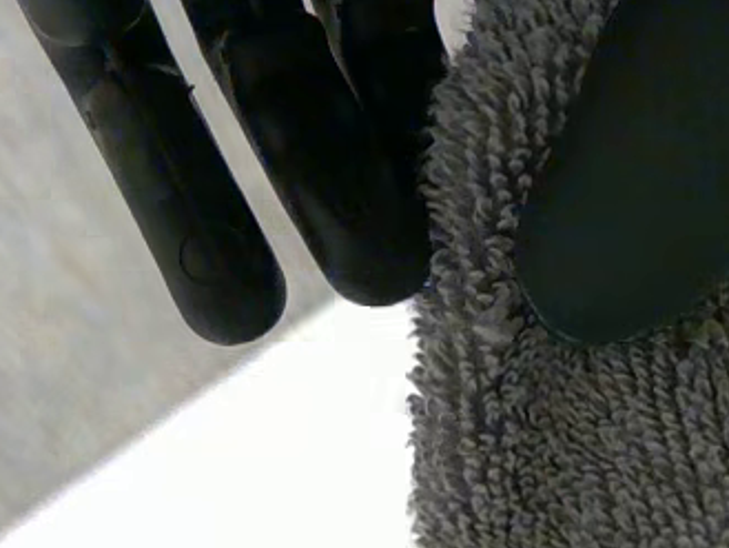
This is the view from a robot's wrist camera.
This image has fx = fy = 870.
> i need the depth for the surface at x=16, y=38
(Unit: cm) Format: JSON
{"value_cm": 65.5}
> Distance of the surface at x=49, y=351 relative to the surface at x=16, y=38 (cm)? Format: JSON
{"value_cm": 22.6}
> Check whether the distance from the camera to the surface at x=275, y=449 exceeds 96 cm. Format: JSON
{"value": false}
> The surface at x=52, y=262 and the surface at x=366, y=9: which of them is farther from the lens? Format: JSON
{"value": "surface at x=52, y=262"}
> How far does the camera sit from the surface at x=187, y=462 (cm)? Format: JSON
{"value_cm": 62.3}
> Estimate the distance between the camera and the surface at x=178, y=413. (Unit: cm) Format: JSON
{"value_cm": 71.9}
